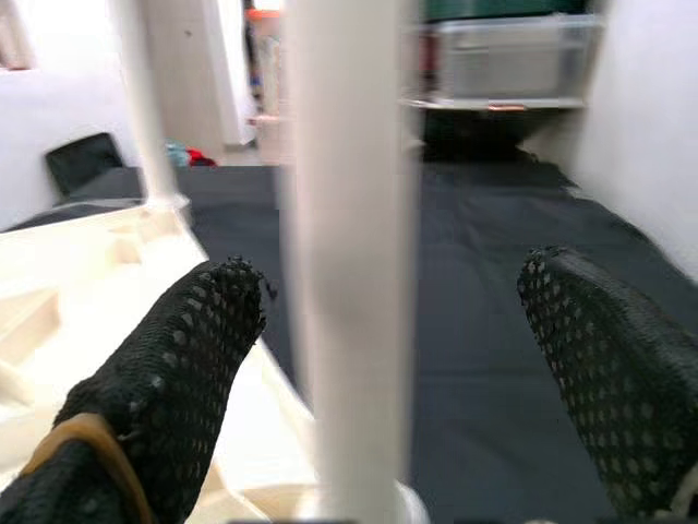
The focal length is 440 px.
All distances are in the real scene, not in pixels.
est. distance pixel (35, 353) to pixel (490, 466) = 32 cm
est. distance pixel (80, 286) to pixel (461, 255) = 38 cm
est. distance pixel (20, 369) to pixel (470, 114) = 76 cm
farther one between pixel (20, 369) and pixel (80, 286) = Pixel (80, 286)
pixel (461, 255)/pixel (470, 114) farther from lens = Pixel (470, 114)
